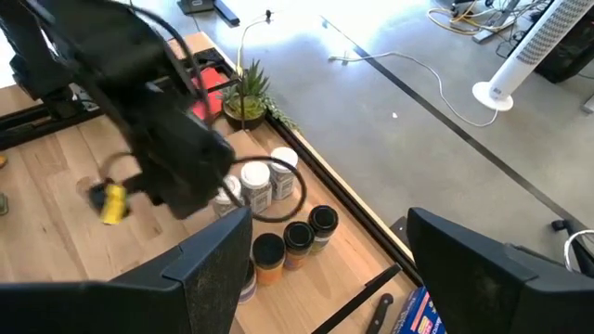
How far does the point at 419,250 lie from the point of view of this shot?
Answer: 95mm
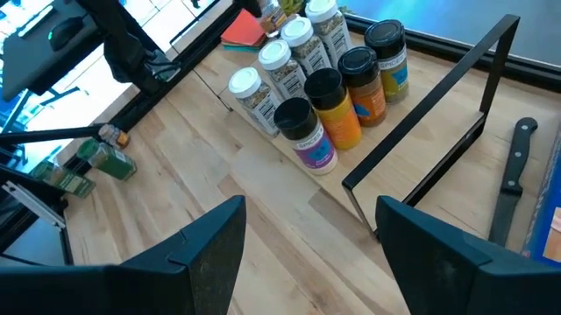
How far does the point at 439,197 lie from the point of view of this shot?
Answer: 356mm
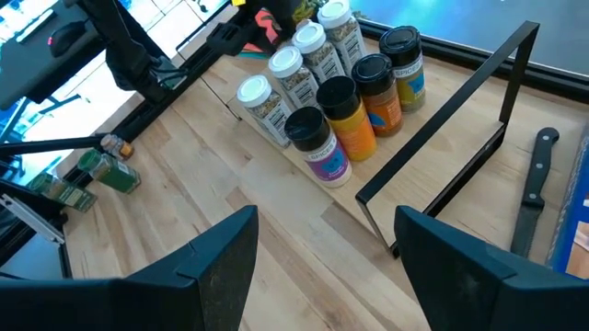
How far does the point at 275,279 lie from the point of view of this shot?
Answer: 407mm
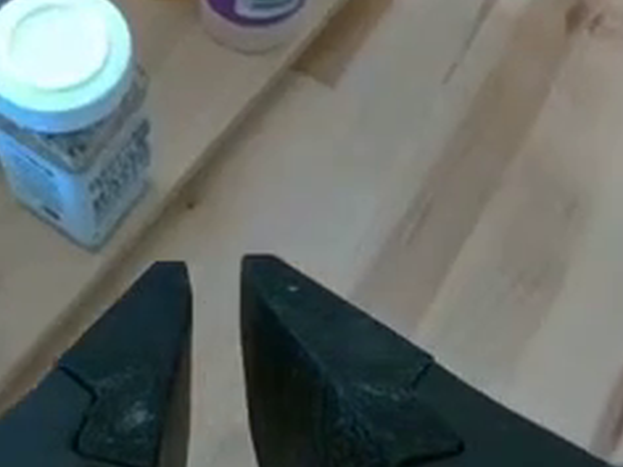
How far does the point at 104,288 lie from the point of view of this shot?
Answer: 373mm
